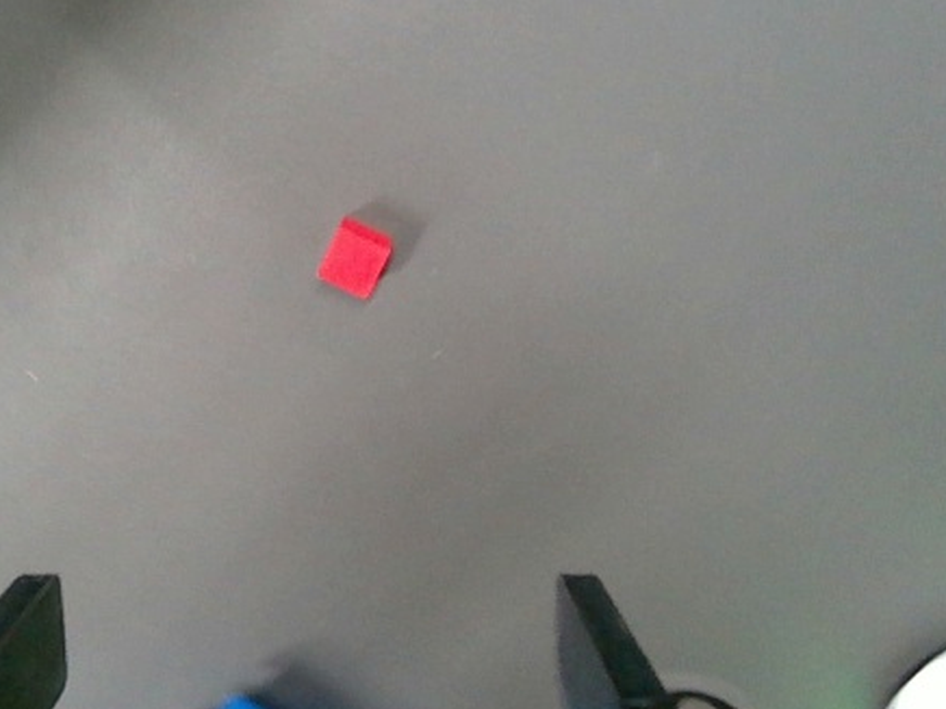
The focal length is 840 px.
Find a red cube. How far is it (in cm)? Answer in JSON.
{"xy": [359, 252], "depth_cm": 54.6}
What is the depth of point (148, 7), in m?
0.53
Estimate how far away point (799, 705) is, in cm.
62.2
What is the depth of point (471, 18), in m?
0.51
